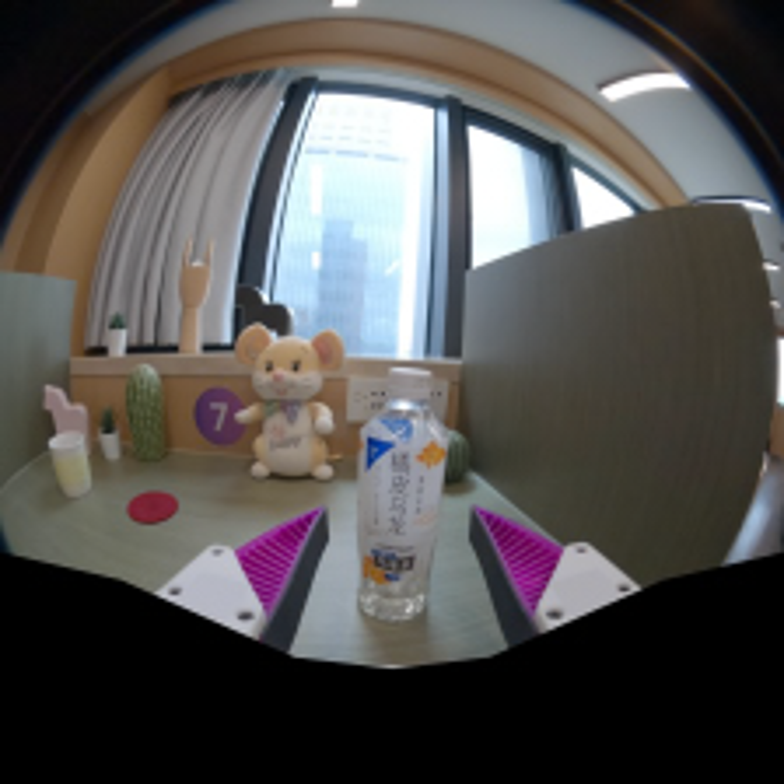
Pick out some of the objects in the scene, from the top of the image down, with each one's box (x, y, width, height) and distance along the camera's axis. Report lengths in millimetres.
- wooden hand model: [178, 238, 36, 116], 560 mm
- plush mouse toy: [234, 326, 109, 154], 460 mm
- green cactus decoration: [126, 364, 38, 98], 423 mm
- clear plastic bottle: [357, 368, 91, 255], 194 mm
- white power outlet: [346, 378, 102, 46], 590 mm
- purple round sign: [196, 388, 49, 56], 539 mm
- green cactus decoration: [444, 430, 25, 53], 504 mm
- red round coaster: [126, 490, 52, 35], 302 mm

